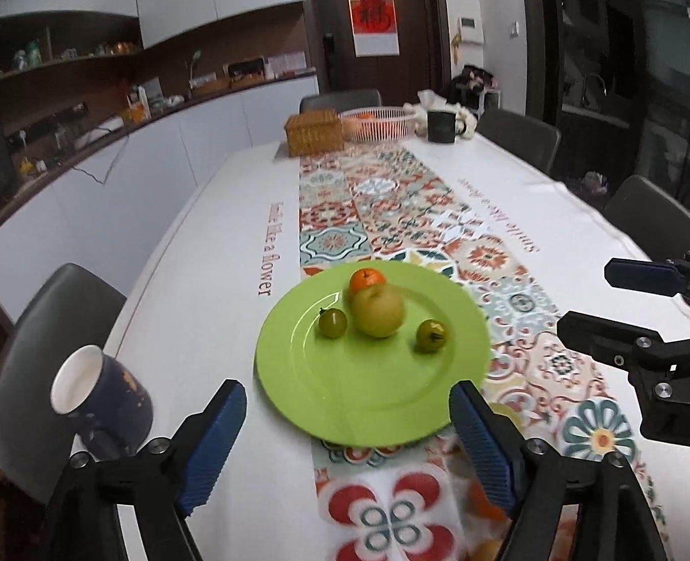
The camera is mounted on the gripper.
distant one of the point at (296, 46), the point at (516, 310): the point at (296, 46)
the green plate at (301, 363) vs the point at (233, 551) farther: the green plate at (301, 363)
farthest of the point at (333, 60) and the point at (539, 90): the point at (333, 60)
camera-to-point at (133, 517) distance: 6in
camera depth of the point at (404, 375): 10in
